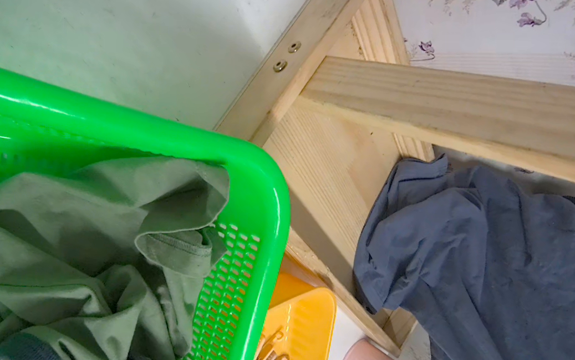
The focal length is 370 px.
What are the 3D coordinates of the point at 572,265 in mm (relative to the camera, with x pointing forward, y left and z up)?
(489, -372, -106)

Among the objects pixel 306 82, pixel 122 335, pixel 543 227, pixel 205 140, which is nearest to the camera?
pixel 205 140

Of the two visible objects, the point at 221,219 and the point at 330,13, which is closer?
the point at 221,219

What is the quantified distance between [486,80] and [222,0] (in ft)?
0.679

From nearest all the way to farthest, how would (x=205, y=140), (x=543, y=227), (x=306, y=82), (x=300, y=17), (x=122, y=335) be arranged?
(x=205, y=140)
(x=122, y=335)
(x=306, y=82)
(x=300, y=17)
(x=543, y=227)

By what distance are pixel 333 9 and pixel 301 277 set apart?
0.878ft

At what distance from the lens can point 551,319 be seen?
49.5 centimetres

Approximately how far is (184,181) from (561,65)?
42.2cm

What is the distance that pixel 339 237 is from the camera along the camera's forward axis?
51.9 cm

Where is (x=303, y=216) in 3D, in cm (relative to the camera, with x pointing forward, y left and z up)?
(45.4, -1.9, -4.4)

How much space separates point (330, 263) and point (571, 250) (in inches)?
12.36

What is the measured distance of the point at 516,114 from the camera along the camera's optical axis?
22.5 centimetres

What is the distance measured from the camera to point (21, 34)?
9.13 inches

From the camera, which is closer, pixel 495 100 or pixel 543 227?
pixel 495 100

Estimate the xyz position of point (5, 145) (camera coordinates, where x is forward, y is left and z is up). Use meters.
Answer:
(0.233, 0.177, 0.019)

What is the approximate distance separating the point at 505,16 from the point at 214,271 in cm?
39.4

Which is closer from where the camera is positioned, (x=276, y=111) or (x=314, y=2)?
(x=276, y=111)

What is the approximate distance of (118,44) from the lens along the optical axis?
0.890ft

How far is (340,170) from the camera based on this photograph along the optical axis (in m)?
0.481

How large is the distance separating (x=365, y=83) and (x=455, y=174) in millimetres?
364

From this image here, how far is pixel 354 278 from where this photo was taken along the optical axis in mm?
579

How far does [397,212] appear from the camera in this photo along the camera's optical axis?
54.5cm

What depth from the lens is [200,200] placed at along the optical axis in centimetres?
25.1
